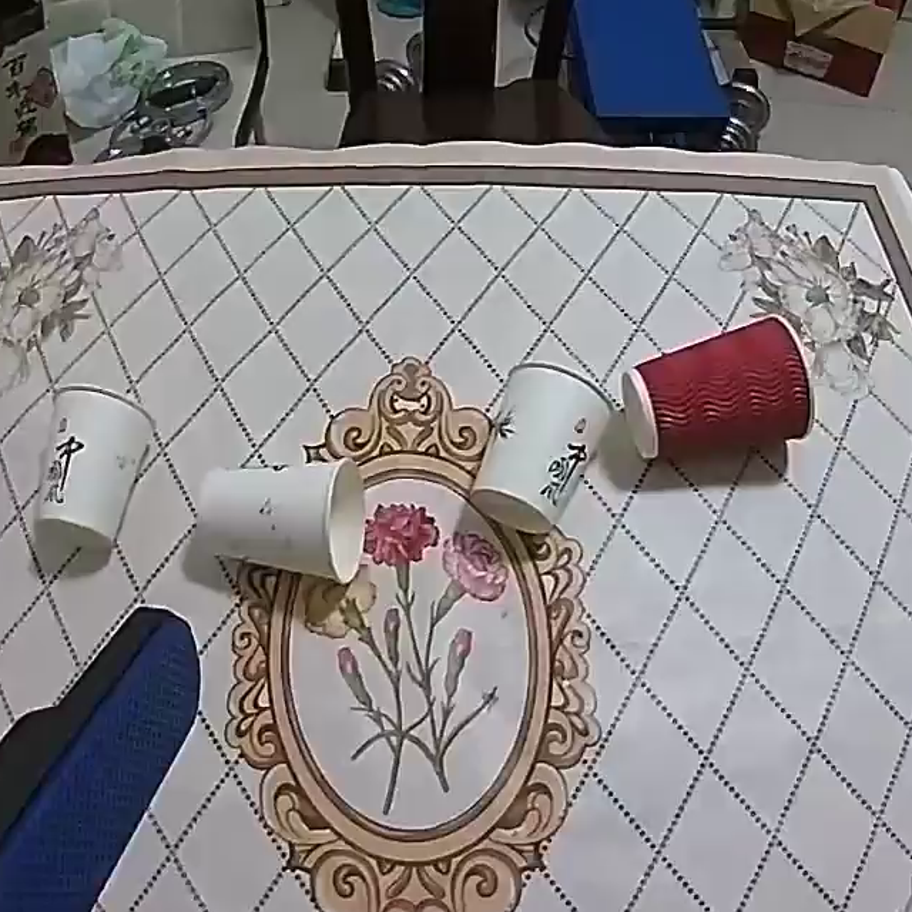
Between the red ribbed cup near [734, 389] and the white paper cup near [268, 517], the greater distance from the camera belongs to the red ribbed cup.
Taking its longest dimension, the red ribbed cup near [734, 389] measures about 11.9 cm.
The plain white cup near [101, 433] lies at roughly 48.9 cm from the camera.
The breadth of the red ribbed cup near [734, 389] is about 7.1 cm.
distance from the white paper cup near [268, 517] to the plain white cup near [101, 433] is roughly 12.9 cm
